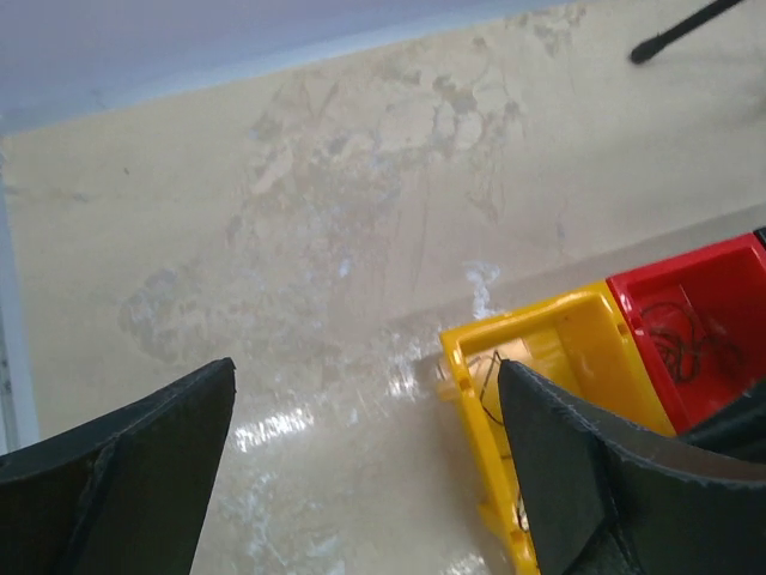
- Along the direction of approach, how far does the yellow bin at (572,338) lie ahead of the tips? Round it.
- 13 cm
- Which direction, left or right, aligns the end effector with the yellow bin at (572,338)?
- right
